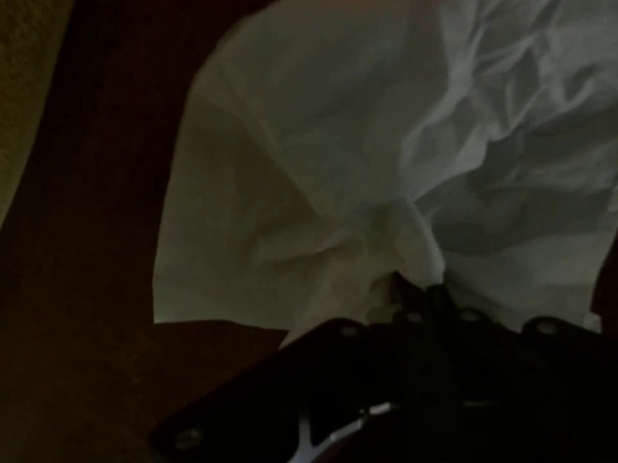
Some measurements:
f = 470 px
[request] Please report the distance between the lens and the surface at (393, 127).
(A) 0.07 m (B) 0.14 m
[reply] B
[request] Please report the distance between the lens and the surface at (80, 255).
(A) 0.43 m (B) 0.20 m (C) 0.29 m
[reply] B
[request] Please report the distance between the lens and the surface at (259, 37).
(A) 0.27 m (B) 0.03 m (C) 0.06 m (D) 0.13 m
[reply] D
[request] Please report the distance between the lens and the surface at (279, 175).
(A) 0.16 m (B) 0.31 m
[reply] A
